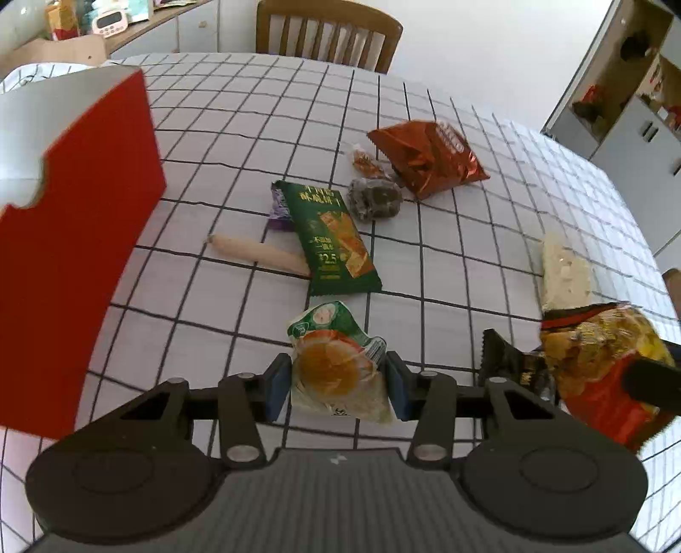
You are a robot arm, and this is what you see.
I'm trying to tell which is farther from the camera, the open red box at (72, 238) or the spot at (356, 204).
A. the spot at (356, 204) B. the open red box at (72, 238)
A.
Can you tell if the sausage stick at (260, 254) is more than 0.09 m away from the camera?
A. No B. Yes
B.
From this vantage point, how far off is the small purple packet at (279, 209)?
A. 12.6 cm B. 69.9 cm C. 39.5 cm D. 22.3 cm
D.
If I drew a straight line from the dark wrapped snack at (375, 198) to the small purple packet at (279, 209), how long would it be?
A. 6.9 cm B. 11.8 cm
A.
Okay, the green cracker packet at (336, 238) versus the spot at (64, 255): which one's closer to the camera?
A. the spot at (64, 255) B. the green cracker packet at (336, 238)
A.
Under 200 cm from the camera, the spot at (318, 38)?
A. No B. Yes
B.
